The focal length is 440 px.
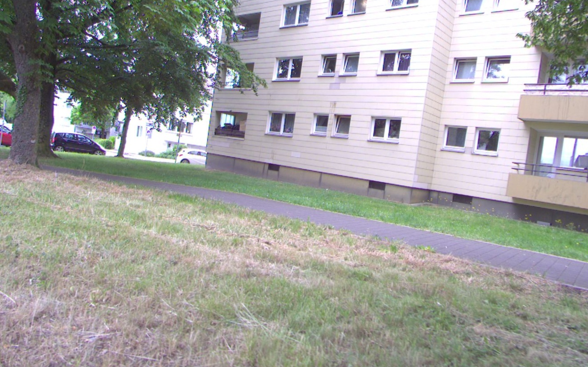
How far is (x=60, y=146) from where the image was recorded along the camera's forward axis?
32.2 m

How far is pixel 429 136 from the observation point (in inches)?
677

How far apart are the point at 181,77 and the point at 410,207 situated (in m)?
9.48

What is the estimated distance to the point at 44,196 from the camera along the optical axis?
7580mm

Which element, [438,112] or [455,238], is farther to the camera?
[438,112]

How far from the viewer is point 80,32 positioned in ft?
36.7

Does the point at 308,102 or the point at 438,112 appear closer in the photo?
the point at 438,112

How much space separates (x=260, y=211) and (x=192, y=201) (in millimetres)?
1550

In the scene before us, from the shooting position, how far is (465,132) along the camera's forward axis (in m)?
17.4

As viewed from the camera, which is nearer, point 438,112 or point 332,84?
point 438,112

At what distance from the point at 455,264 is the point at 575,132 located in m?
11.2

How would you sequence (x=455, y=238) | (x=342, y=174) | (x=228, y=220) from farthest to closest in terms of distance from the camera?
(x=342, y=174) → (x=455, y=238) → (x=228, y=220)

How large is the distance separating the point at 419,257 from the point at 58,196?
631 cm

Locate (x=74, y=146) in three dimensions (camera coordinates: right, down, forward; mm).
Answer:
(-15927, -2628, 32575)

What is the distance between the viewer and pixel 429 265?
6.37 meters

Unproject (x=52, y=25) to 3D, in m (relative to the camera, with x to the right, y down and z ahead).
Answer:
(-5.74, -3.62, 10.59)

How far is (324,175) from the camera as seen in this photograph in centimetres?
1983

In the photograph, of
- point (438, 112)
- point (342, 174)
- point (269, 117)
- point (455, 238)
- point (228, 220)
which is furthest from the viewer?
point (269, 117)

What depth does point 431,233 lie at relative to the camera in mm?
9759

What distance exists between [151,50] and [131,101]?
5183 mm

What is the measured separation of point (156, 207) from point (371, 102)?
12165mm

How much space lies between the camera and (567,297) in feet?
18.6

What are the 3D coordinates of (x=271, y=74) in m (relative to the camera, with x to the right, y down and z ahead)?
(-1.12, -5.39, 22.52)
